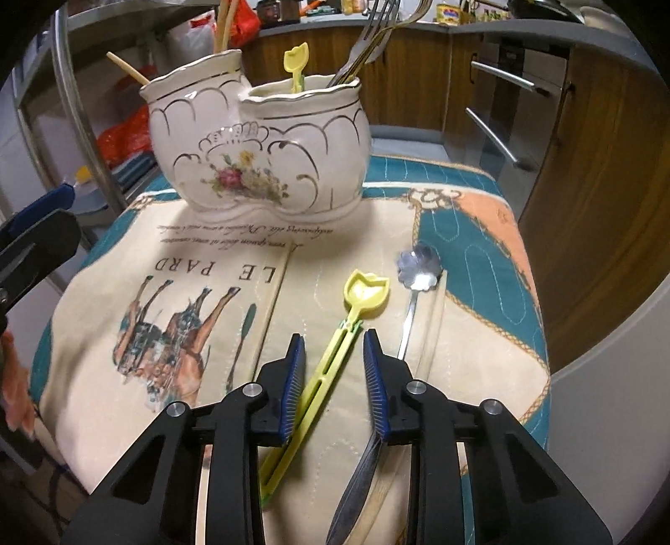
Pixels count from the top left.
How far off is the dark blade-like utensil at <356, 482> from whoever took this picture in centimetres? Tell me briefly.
Around 8.6 centimeters.

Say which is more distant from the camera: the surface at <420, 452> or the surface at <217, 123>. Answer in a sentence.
The surface at <217, 123> is further away.

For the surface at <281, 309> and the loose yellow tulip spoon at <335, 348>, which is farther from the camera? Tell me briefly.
Farther: the surface at <281, 309>

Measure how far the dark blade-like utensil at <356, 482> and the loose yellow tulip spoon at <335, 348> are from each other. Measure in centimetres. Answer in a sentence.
It's about 6.6 centimeters.

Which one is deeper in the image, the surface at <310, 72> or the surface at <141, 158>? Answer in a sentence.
The surface at <310, 72> is the farther one.

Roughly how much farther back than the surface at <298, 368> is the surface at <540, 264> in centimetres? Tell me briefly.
About 33.9 centimeters.

